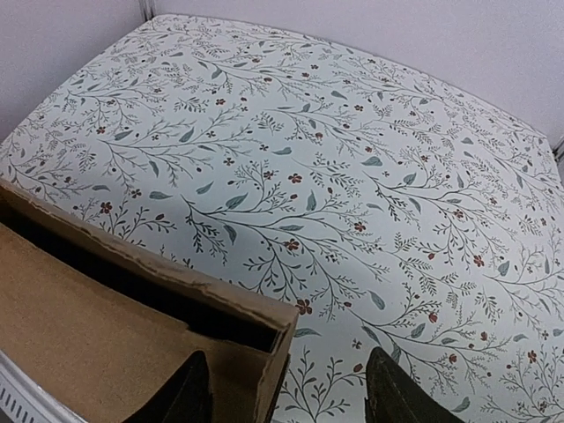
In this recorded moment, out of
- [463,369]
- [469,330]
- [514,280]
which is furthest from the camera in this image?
[514,280]

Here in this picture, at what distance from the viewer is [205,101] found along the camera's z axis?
0.469m

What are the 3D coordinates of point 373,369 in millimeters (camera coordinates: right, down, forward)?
(30, 53, 87)

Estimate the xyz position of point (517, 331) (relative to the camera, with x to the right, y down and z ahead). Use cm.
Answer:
(31.3, 16.3, 29.3)

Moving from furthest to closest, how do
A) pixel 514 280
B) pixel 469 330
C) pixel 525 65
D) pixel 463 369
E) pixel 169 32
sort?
pixel 169 32, pixel 525 65, pixel 514 280, pixel 469 330, pixel 463 369

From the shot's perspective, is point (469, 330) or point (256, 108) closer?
point (469, 330)

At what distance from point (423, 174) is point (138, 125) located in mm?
451

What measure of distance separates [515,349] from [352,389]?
0.233m

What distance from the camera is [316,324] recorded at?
29.5 centimetres

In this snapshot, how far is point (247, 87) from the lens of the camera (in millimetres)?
496

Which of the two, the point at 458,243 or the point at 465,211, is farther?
the point at 465,211

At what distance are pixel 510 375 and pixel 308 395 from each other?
0.263 metres

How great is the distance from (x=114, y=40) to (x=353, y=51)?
628 mm

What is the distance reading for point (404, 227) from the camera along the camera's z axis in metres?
0.366

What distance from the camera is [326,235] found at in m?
0.352

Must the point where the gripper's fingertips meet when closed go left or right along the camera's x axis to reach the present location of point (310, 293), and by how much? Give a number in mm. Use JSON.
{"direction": "right", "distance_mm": 28}

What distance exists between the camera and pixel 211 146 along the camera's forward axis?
0.414 metres

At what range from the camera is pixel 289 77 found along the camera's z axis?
0.520m

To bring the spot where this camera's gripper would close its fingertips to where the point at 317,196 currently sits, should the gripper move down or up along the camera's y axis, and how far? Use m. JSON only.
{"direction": "up", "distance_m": 0.070}

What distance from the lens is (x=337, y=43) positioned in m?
0.622

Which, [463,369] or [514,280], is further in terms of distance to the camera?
[514,280]

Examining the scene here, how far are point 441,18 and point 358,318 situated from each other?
0.597 metres

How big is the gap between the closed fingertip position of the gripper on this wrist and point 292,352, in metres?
0.206

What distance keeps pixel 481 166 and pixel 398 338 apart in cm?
34.6

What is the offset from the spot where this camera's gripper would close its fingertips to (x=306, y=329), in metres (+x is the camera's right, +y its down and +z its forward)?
(0.022, 0.070, 0.199)

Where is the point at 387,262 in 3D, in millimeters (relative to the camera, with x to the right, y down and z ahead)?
(123, 62, 339)

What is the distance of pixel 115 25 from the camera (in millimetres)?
614
